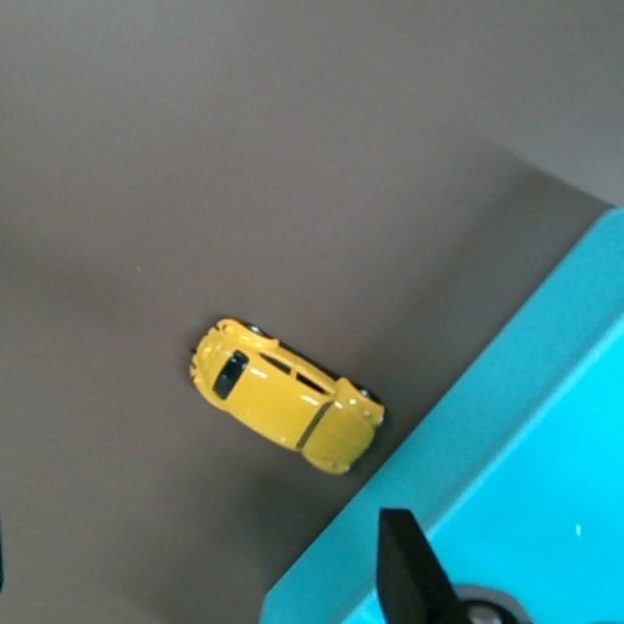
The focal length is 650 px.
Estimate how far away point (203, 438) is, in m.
0.36
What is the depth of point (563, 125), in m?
0.32
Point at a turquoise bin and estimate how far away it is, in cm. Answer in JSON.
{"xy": [583, 480], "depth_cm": 35.4}
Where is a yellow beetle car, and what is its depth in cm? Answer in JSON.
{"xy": [245, 371], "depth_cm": 32.1}
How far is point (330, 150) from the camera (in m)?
0.33
